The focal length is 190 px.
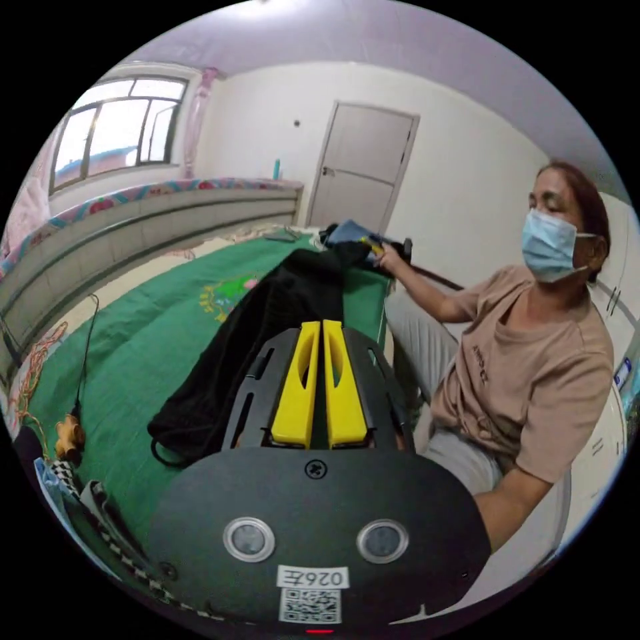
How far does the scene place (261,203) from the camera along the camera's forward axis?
1968mm

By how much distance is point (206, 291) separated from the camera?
55.7 centimetres

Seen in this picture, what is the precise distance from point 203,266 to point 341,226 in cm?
85.5

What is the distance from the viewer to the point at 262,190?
1.859 m

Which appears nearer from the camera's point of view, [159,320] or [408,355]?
[159,320]

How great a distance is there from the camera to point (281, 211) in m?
2.523

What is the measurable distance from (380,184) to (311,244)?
87.52 inches

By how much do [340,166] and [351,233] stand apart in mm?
2271

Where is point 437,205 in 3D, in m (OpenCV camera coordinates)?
(1.679, -1.772, 2.138)

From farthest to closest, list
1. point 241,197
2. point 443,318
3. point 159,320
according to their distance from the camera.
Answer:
1. point 241,197
2. point 443,318
3. point 159,320

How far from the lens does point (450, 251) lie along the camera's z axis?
7.795ft

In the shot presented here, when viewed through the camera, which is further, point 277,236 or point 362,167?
point 362,167

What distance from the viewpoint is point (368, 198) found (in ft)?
8.216

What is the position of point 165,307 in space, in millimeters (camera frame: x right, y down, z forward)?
(-475, -57, 448)

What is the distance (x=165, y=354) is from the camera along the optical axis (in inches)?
13.69

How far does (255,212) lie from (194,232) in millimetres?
958

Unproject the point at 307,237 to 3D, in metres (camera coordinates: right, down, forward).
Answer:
(-0.115, -0.630, 1.256)

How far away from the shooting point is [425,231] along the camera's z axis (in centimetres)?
241.5

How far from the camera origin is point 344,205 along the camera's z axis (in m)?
2.669

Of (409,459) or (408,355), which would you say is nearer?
(409,459)

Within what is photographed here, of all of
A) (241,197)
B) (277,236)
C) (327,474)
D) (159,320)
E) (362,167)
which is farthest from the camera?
(362,167)

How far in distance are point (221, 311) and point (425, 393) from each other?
706mm

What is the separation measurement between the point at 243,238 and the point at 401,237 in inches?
96.07
